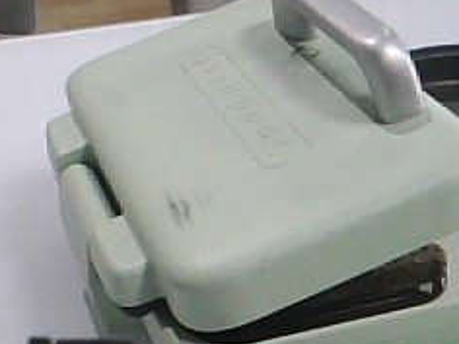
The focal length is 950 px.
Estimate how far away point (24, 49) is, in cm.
91.7
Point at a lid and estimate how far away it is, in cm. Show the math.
Location: (269, 164)
Opposite edges: (70, 236), (417, 83)
Size in the image = √((417 − 70)² + (236 − 83)²) = 379 px
Physical size ≈ 19.9 cm
Depth = focal length × physical size ÷ size in the image = 950 × 19.9 ÷ 379 = 49.9 cm
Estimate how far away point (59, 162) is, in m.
0.557
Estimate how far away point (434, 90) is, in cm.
67.1
